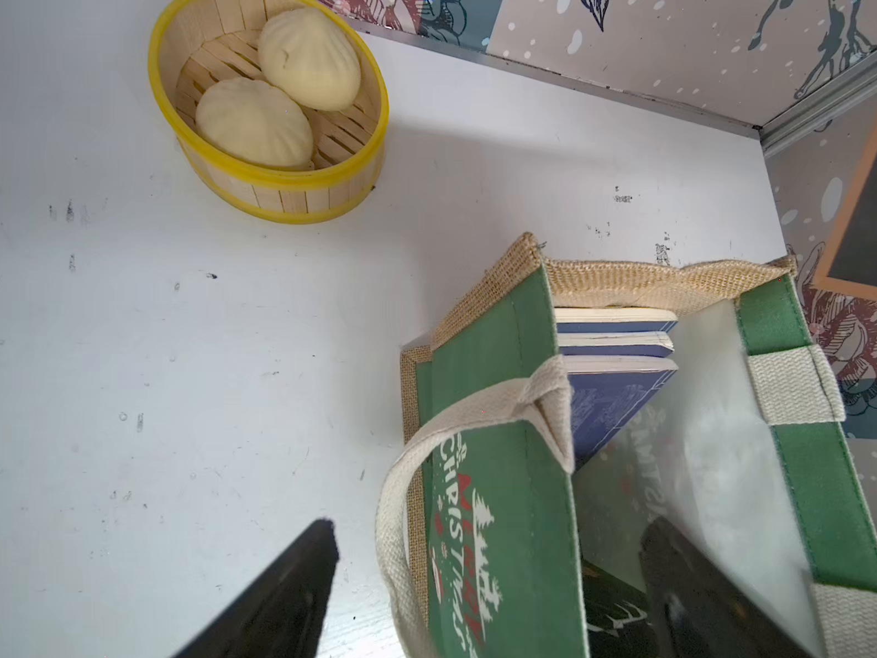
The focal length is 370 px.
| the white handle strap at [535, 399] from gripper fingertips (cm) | 5.0 |
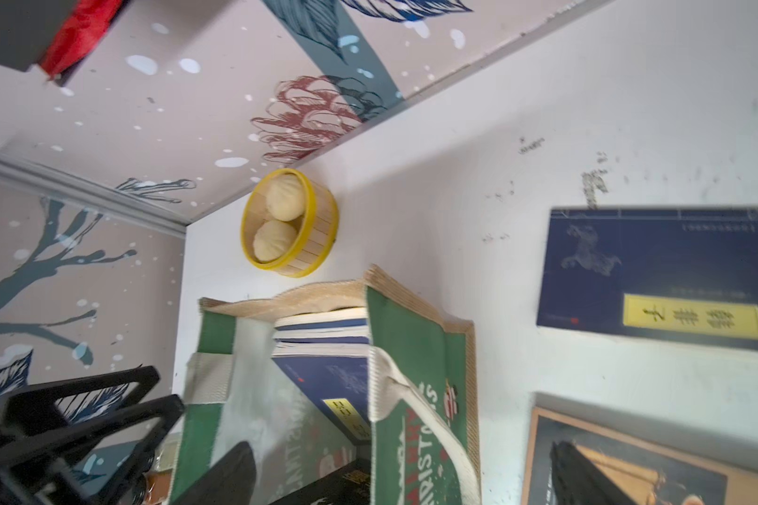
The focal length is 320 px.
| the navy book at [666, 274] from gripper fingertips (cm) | 32.8 |
